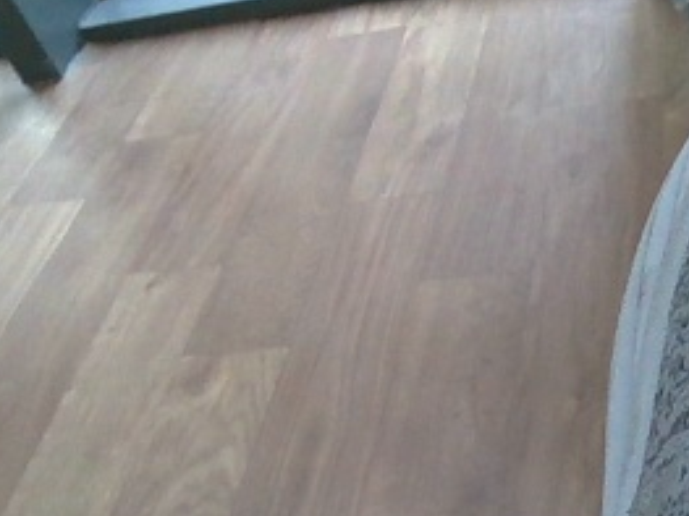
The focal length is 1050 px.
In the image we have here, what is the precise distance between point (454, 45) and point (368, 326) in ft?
1.576

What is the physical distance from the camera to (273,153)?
1220mm

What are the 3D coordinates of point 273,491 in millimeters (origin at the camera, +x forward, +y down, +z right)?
(821, 181, -54)

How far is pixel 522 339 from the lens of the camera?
2.769ft

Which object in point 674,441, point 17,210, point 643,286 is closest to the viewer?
point 674,441

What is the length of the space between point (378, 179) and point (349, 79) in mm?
236

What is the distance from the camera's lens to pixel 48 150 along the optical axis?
1.430 metres

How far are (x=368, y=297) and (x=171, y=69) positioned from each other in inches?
25.58

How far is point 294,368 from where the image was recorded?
3.016 feet

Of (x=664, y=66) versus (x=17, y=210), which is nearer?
(x=664, y=66)

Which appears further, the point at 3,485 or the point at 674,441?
the point at 3,485

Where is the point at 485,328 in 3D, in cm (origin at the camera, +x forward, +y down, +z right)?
(86.8, 5.9, 11.8)

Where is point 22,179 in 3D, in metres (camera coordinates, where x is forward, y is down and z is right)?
(1.390, -0.093, -0.390)

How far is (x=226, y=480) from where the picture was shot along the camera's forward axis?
84.7cm

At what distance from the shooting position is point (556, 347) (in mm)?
822

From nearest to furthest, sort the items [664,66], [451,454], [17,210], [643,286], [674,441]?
[674,441] → [643,286] → [451,454] → [664,66] → [17,210]

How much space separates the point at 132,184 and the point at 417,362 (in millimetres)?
537

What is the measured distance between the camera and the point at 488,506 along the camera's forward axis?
0.731m

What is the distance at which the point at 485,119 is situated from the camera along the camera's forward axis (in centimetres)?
112.3

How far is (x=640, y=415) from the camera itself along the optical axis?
4.69 inches

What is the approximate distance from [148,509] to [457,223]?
37.7cm

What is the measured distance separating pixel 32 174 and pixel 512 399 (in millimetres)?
809

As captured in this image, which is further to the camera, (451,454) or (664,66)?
(664,66)
